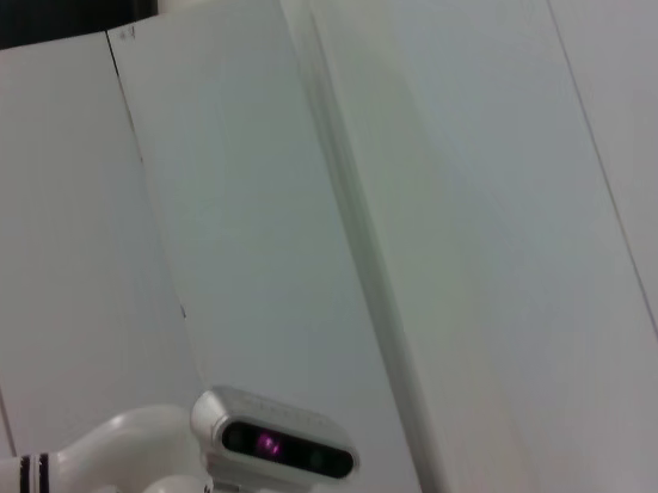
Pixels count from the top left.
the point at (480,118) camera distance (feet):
2.9
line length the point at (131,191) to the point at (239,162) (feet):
0.8
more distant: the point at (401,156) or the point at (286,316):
point at (286,316)
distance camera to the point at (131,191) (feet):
5.1
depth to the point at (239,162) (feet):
5.1
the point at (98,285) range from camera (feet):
5.0
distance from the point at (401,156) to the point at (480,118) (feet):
0.9
